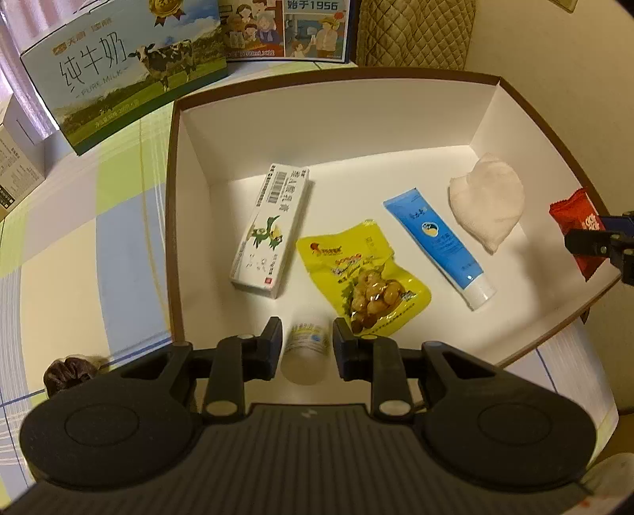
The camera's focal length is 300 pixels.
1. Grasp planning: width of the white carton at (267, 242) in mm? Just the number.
41
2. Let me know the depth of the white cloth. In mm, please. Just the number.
259
